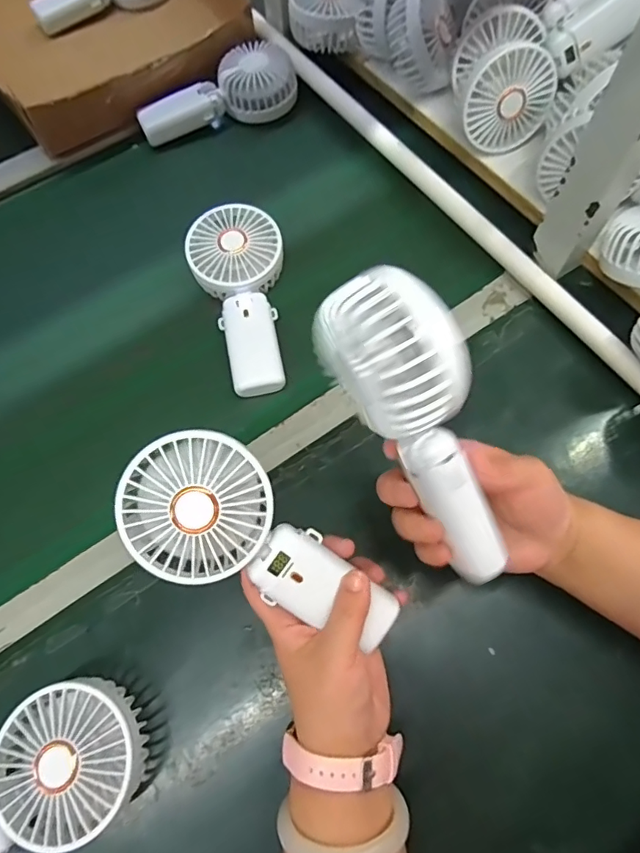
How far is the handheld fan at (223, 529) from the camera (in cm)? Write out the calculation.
Opposite edges: (114, 499), (397, 601)
Physical span ≈ 18.8 cm
Apparent span = √((397 − 114)² + (601 − 499)²) = 301 px
Focal length ≈ 510 px
Depth = focal length × physical span / apparent span = 510 × 18.8 / 301 = 31.9 cm
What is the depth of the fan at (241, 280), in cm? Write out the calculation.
Opposite edges: (220, 205), (282, 390)
Physical span ≈ 17.9 cm
Apparent span = √((282 − 220)² + (390 − 205)²) = 195 px
Depth = focal length × physical span / apparent span = 510 × 17.9 / 195 = 46.8 cm
